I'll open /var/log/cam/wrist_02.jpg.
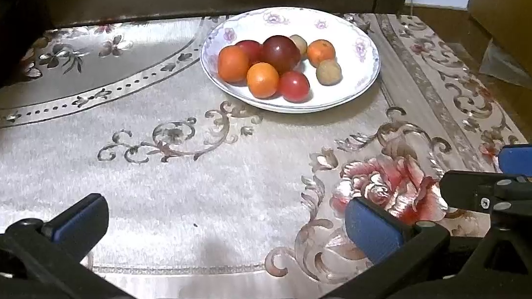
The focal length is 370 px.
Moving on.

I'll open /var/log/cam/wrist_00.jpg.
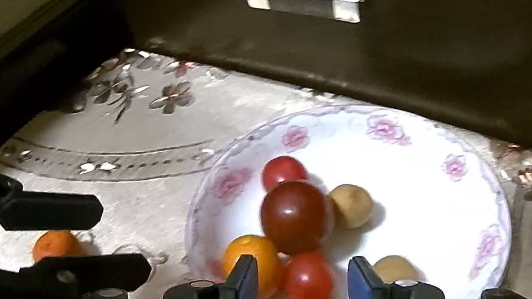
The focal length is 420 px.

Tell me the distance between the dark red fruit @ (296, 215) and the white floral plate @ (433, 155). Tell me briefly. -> Roughly 10.8 cm in a straight line.
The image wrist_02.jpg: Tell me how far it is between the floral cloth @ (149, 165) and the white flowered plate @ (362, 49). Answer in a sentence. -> I'd say 24.6 cm.
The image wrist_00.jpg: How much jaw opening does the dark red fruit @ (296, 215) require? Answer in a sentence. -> My estimate is 3.7 cm.
